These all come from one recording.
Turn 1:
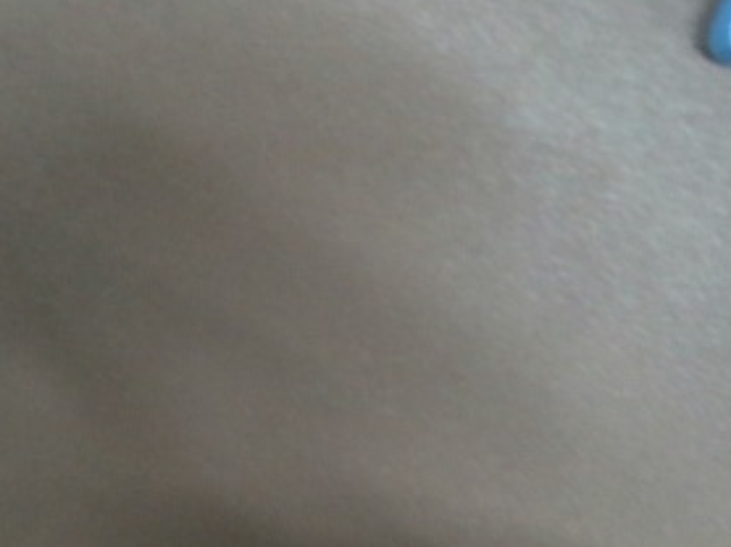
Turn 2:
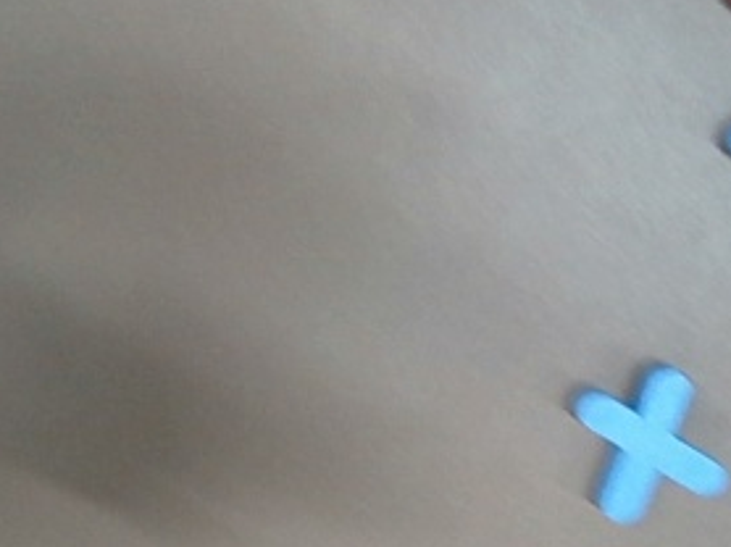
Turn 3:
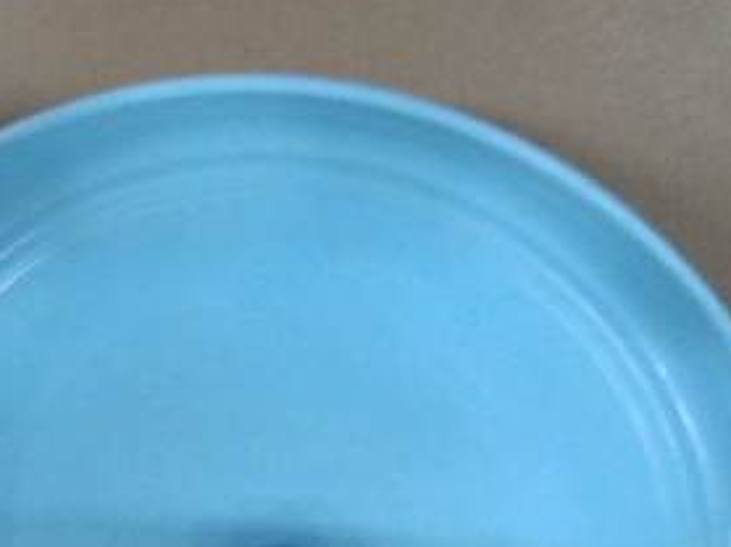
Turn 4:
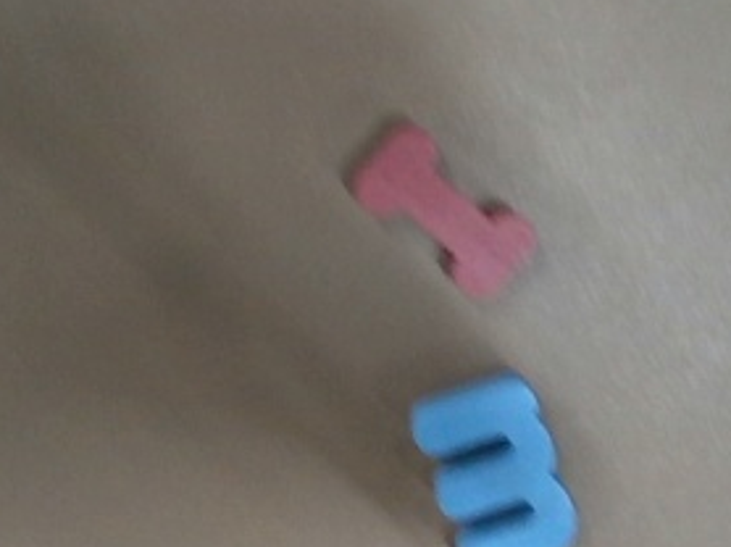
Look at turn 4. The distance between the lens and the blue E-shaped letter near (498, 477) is 19.4 cm.
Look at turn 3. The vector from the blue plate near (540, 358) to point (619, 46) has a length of 5.9 cm.
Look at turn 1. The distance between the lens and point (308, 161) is 13.6 cm.
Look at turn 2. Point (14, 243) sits 23.1 cm from the camera.
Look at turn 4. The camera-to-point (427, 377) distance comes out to 19.6 cm.
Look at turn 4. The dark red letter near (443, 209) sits 18.4 cm from the camera.
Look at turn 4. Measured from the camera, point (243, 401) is 19.7 cm away.
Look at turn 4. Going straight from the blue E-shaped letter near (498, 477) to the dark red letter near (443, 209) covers 5.2 cm.
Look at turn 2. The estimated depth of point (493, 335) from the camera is 23.5 cm.
